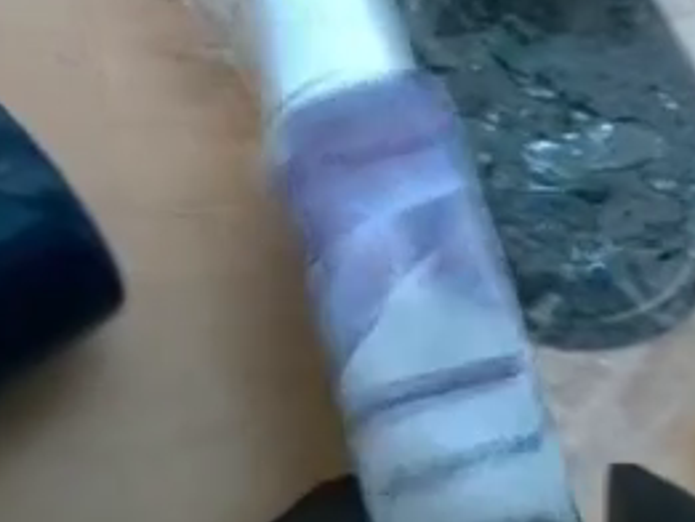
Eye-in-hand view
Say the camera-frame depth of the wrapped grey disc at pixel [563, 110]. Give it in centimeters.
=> 10.9
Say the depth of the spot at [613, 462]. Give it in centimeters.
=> 10.1
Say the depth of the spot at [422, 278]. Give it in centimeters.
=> 8.4
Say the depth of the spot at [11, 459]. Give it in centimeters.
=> 7.8
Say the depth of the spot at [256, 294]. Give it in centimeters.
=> 9.0
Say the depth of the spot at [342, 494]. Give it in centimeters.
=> 9.0
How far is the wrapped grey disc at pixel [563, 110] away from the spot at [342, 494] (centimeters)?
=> 5.5
